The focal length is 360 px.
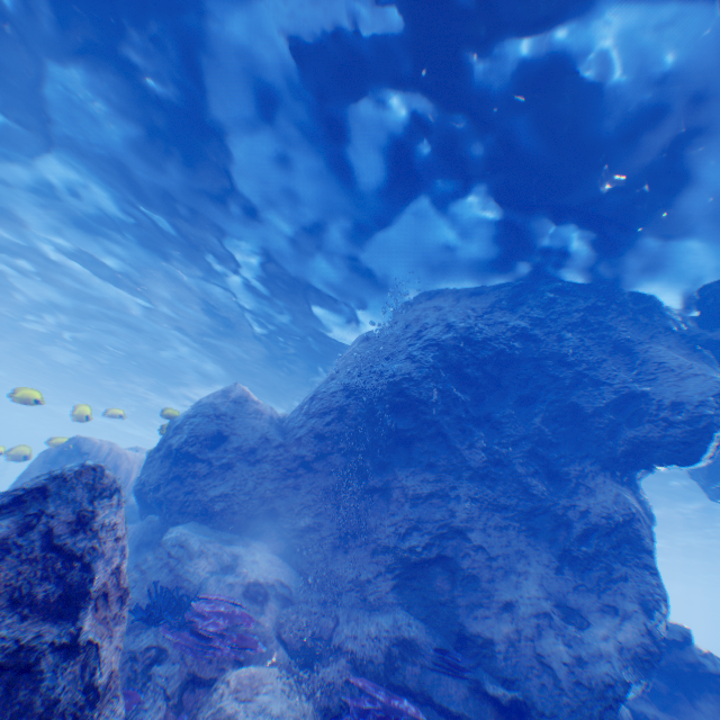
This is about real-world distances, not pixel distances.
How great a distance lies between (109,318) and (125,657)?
1750 centimetres

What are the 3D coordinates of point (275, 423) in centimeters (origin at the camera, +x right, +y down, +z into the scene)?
(-230, 172, 973)

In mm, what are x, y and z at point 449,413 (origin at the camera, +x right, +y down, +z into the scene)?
(2259, 1350, 9094)

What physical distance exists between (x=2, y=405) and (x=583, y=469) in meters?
68.1

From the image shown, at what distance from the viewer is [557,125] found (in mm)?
6852

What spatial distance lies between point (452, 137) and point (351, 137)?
2.17m

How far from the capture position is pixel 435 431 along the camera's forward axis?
8906 millimetres

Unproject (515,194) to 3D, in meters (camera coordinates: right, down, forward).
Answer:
(3.54, -3.77, 8.17)

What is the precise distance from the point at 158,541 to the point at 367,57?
1182 cm

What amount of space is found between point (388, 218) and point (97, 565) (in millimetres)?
8938

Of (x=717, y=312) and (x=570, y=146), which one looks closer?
(x=570, y=146)

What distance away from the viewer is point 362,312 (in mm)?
13227

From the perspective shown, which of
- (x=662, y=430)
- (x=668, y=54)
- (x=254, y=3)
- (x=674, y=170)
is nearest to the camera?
(x=668, y=54)

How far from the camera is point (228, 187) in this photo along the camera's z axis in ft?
32.1

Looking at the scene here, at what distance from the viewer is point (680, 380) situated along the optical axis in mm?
8055

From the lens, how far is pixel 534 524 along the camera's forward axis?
8039 mm

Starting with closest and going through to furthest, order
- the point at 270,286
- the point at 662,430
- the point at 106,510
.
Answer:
the point at 106,510
the point at 662,430
the point at 270,286

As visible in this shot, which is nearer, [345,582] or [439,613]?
[439,613]

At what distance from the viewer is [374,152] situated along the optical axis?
8.07 meters

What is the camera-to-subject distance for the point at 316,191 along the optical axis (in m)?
9.28

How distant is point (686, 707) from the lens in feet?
24.1

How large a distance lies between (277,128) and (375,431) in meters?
7.38

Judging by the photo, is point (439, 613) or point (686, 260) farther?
point (686, 260)
